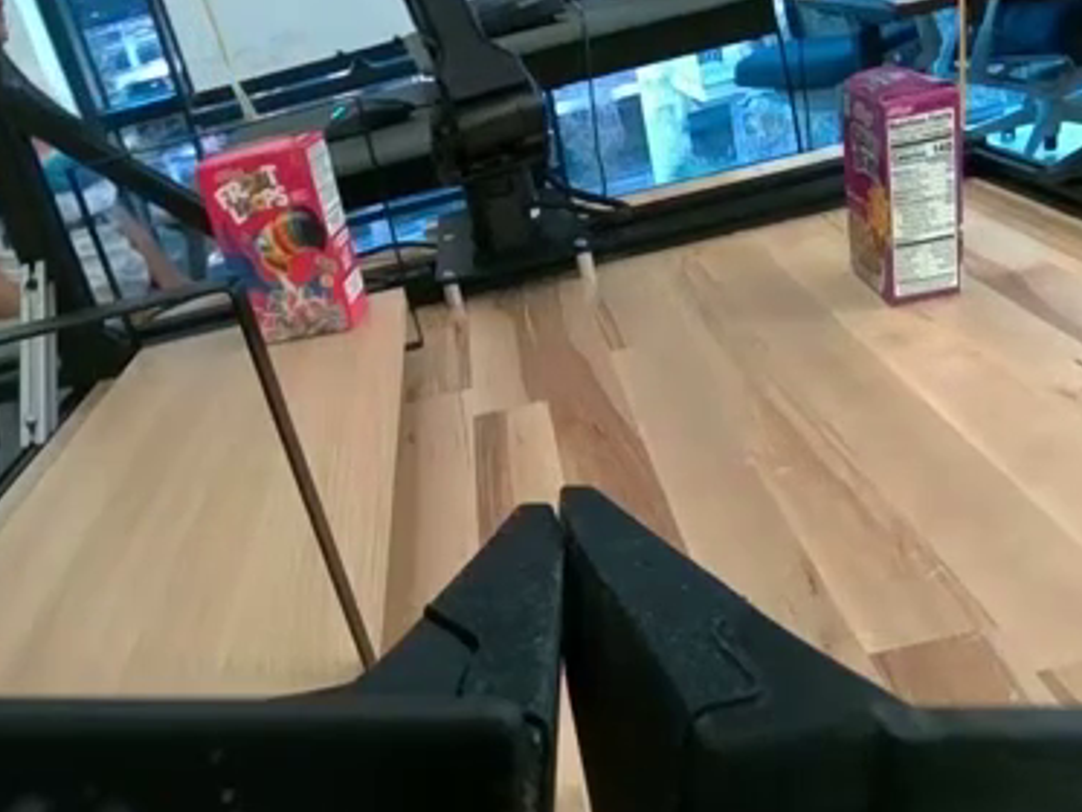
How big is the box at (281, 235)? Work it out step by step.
Real size ≈ 12.6 cm
Opposite edges: (256, 142), (308, 336)
Size in pixels = √((308 − 256)² + (336 − 142)²) = 201 px
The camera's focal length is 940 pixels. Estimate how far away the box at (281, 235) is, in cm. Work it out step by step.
Distance from the camera = focal length × real size ÷ size in pixels = 940 × 12.6 ÷ 201 = 58.9 cm
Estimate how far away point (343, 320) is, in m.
0.605
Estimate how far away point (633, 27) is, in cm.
107.9
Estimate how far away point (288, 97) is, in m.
3.424
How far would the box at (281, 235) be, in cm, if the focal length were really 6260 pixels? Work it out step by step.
Distance from the camera = focal length × real size ÷ size in pixels = 6260 × 12.6 ÷ 201 = 392.4 cm
